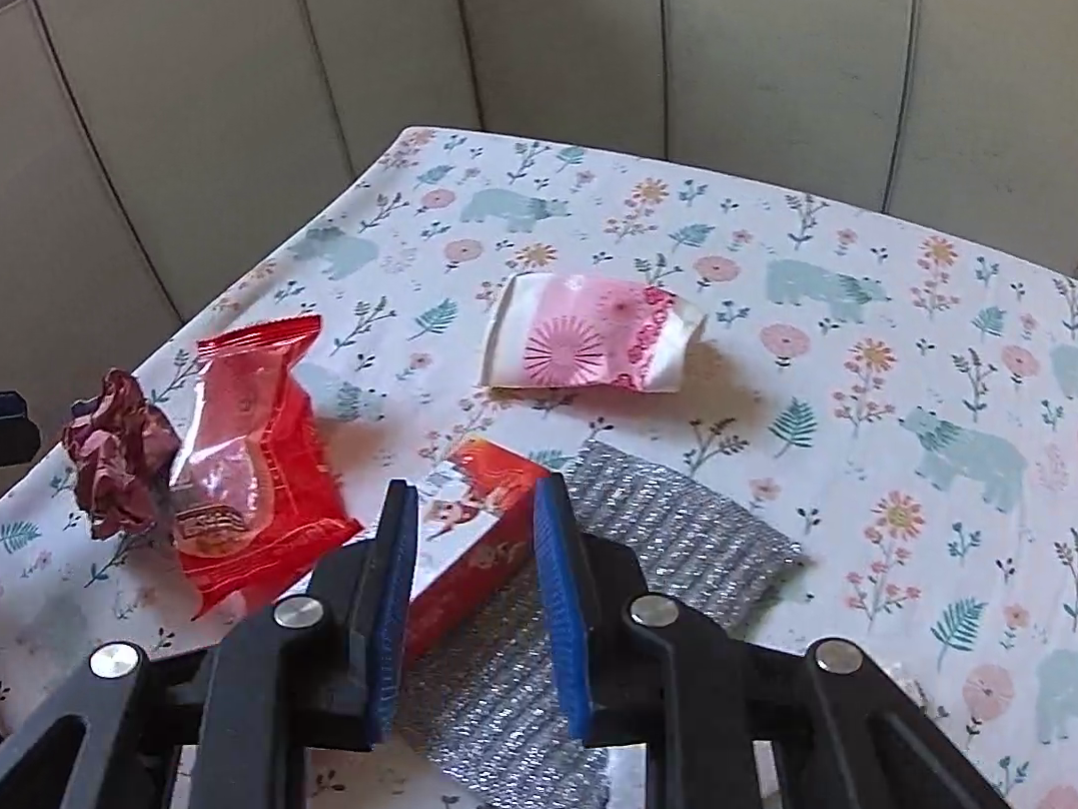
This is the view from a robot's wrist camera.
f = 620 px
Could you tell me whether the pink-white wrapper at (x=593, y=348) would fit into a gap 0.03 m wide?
Nope.
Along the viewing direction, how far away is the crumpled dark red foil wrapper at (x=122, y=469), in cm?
It's about 20.0 cm away.
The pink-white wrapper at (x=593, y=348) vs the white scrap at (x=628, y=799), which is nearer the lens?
The white scrap.
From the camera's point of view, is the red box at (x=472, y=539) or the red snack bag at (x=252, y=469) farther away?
The red snack bag lies farther out.
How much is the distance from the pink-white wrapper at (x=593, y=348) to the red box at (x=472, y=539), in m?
That's roughly 0.095 m.
